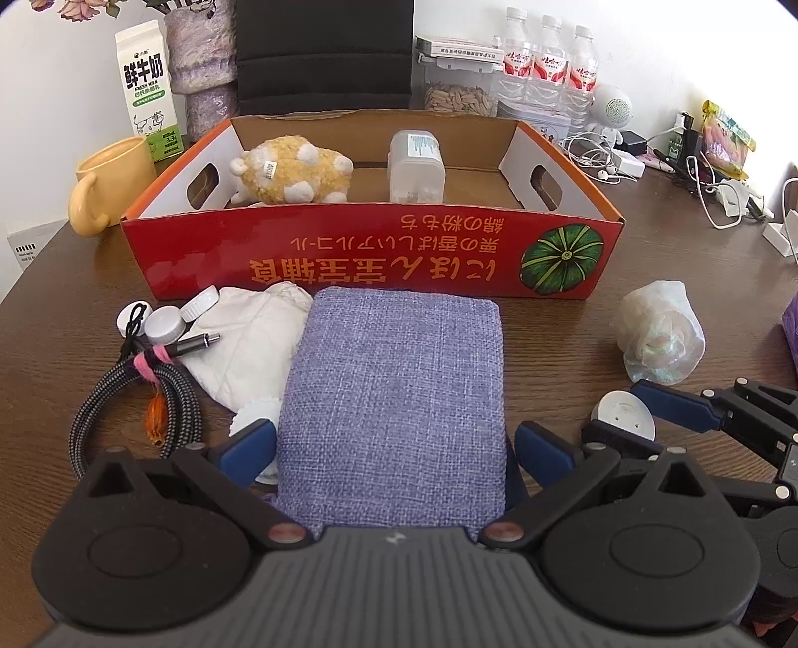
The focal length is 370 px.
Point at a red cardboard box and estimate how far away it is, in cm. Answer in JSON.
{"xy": [349, 259], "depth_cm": 21.6}
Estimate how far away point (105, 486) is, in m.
0.06
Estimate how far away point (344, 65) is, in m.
0.41
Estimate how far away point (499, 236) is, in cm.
20.6
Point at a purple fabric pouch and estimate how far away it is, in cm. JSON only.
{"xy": [394, 389], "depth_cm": 14.9}
